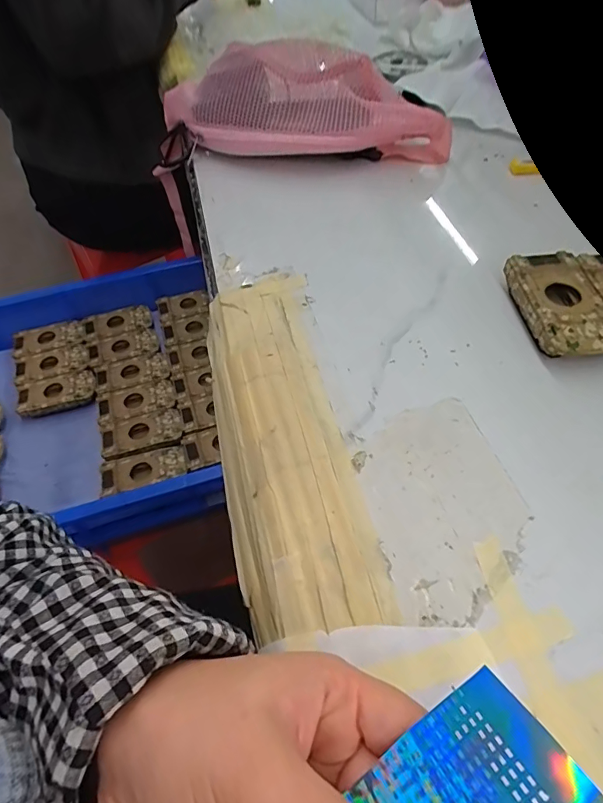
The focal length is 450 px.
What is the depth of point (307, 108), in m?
0.44
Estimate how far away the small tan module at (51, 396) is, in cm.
60.6
